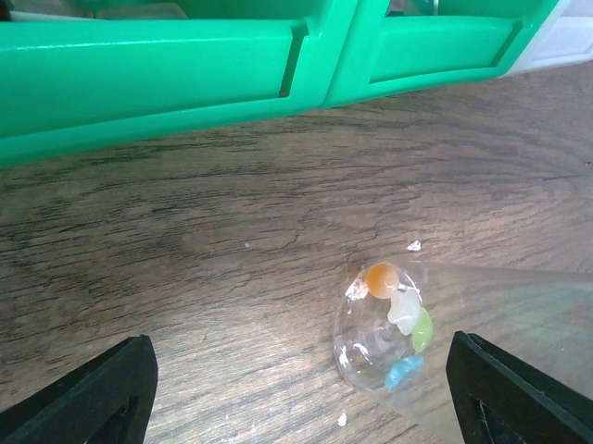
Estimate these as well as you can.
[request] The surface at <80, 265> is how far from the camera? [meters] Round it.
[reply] 0.11 m
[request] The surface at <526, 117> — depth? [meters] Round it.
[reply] 0.26 m
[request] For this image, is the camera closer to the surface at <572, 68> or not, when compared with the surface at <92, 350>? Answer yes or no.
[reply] no
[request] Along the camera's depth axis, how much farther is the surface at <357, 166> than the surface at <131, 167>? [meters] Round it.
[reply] 0.05 m
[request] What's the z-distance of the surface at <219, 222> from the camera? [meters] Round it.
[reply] 0.13 m
